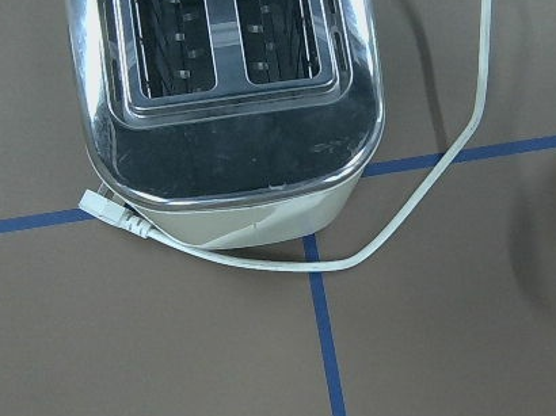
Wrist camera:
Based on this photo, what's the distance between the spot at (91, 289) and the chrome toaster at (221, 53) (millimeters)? approx 240 mm
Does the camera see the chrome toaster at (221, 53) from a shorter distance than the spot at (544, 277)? yep
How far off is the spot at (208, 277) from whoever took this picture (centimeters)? I'd estimate 47.9 cm.
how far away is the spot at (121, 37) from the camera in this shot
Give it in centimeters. Roughly 31.9 cm.
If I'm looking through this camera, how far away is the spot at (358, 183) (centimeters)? Looks like 49.2 cm.
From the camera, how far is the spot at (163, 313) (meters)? Roughly 0.474 m from the viewpoint.
